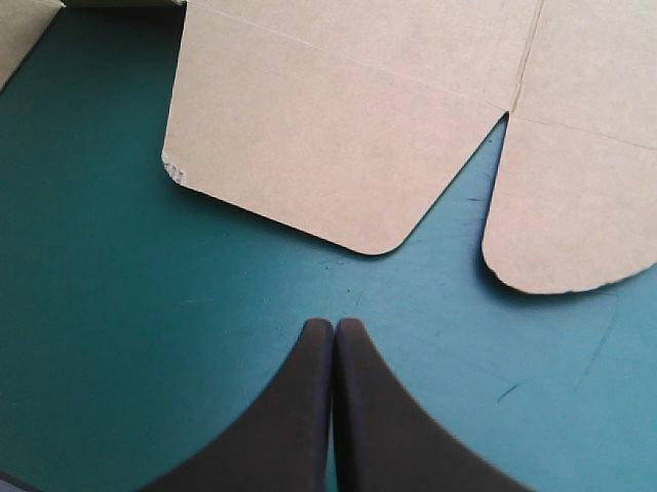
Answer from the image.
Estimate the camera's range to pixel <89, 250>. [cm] It's roughly 25.3 cm from the lens.
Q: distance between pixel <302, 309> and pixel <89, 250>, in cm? About 11.1 cm apart.
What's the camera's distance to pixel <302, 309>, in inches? About 9.2 in.
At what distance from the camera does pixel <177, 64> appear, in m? It's 0.296 m away.
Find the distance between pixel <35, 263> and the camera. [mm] Approximately 252 mm.
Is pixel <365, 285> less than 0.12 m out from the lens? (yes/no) no
